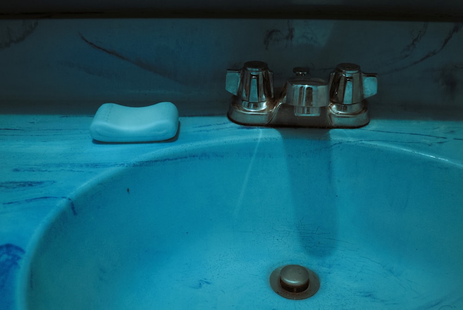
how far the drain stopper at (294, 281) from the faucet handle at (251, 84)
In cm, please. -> 21.6 centimeters
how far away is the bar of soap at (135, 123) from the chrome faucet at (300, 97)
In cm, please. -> 18.3 centimeters
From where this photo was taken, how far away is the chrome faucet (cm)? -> 68.3 centimeters
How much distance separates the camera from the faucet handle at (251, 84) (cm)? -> 73.0 centimeters
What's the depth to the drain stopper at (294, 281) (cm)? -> 71.9 centimeters
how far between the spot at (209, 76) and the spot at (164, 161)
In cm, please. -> 13.1 centimeters
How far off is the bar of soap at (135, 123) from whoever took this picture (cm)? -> 73.4 centimeters
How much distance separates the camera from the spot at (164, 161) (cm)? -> 72.0 centimeters
